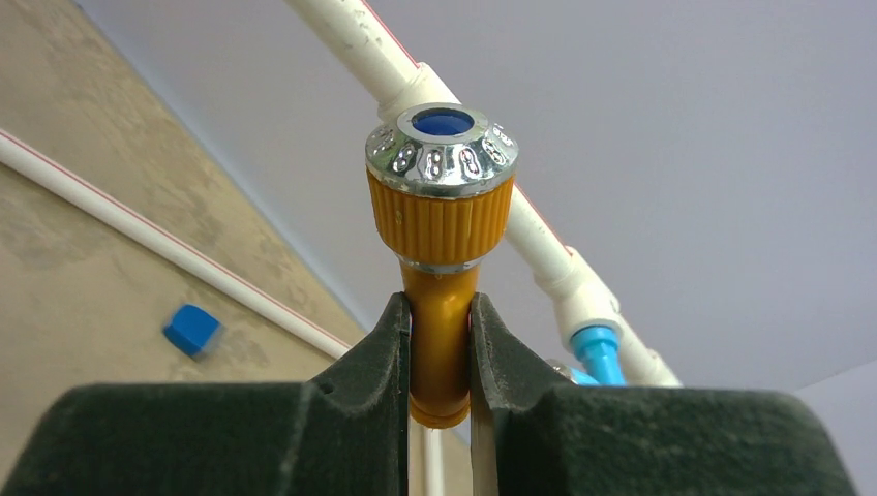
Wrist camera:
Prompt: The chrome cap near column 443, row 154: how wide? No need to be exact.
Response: about 36 millimeters

